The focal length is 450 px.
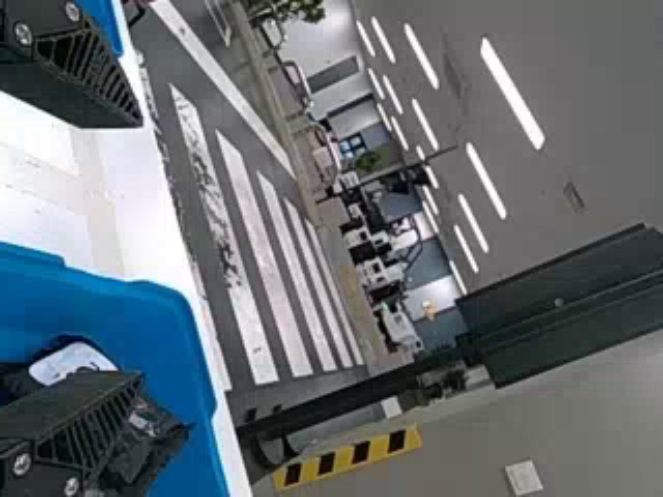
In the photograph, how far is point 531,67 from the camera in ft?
12.822

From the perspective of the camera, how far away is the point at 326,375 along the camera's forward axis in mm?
4207

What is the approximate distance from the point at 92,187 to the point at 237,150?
3989mm

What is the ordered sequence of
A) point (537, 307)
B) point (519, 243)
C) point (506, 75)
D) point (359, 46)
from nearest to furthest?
point (537, 307), point (506, 75), point (519, 243), point (359, 46)

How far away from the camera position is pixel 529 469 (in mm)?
2074

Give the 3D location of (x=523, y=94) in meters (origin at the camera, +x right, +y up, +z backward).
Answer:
(1.780, 1.443, -4.282)

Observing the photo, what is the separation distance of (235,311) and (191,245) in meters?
0.515

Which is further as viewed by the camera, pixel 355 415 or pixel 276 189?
pixel 276 189

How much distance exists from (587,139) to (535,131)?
2.736 feet

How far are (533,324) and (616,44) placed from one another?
2186mm

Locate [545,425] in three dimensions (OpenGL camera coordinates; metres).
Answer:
(0.971, -0.807, -2.096)

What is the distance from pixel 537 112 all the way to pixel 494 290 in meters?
3.124

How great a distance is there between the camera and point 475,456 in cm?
213.0

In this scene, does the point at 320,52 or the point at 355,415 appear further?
the point at 320,52

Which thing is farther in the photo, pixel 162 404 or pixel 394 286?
pixel 394 286

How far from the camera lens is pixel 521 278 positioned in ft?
5.466

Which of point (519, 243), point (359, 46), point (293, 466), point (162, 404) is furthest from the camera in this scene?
point (359, 46)

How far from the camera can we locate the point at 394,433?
2231 millimetres

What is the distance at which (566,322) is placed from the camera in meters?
1.519

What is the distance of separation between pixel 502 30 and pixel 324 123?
14.020ft

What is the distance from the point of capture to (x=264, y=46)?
7555 millimetres

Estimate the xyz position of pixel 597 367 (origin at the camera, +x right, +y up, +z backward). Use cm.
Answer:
(121.6, -54.7, -212.5)

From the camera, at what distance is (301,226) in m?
5.962
